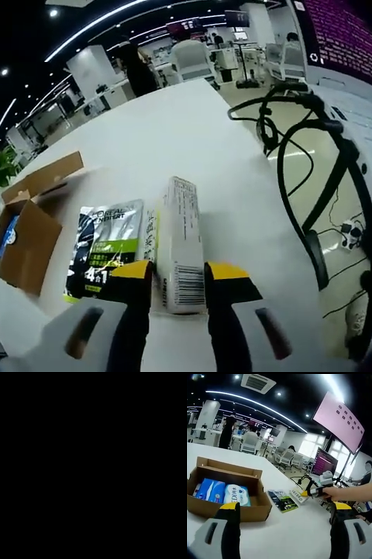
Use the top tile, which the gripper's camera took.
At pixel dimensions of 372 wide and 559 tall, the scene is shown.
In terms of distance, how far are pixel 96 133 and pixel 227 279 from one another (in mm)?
652

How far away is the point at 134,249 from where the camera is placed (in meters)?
0.173

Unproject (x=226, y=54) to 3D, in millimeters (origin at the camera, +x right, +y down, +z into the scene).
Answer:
(1248, -3766, 3451)

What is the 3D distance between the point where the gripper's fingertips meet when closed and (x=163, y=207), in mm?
47

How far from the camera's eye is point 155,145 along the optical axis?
32.5 cm

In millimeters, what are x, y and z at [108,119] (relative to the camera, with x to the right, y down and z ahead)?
(-338, -299, 625)

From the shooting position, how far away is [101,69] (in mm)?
3683

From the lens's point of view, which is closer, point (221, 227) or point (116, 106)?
point (221, 227)

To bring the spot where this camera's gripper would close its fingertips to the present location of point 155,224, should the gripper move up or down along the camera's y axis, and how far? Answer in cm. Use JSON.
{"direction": "up", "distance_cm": 2.5}

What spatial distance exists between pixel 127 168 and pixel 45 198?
310mm

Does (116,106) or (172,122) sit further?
(116,106)

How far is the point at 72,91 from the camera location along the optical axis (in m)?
3.719

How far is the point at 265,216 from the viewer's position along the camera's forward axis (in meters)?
0.162

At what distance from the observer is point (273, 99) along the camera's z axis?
0.422 ft

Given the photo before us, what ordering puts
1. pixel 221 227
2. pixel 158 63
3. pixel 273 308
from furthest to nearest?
pixel 158 63 → pixel 221 227 → pixel 273 308

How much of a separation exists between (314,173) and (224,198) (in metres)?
1.273

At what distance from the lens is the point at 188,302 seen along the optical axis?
81mm

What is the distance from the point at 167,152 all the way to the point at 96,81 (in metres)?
5.519

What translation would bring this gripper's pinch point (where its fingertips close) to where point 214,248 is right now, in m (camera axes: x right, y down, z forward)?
(0.028, 0.005, 0.028)

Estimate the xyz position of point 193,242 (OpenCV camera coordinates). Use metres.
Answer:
(0.006, 0.041, 0.115)

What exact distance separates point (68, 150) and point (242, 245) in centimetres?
73.6

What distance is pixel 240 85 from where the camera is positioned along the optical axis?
2.540m

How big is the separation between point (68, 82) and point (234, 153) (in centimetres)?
607.2

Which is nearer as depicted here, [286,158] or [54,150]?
[54,150]

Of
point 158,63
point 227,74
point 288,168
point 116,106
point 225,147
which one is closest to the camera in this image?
point 225,147

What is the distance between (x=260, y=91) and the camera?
2.278m

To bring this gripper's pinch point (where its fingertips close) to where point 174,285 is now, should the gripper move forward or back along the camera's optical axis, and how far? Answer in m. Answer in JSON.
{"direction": "back", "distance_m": 0.041}
